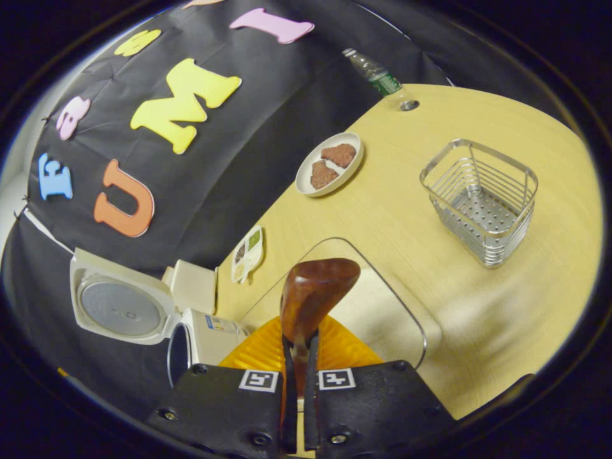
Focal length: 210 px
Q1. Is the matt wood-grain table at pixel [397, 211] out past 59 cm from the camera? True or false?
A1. False.

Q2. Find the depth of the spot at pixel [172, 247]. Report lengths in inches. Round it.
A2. About 28 in.

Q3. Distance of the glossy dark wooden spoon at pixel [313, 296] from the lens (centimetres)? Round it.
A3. Looks like 8 cm.

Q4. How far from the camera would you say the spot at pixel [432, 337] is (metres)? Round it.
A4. The spot at pixel [432, 337] sits about 0.16 m away.

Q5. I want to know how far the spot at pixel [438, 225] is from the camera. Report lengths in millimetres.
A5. Looks like 224 mm.

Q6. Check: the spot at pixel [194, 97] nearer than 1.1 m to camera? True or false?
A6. True.

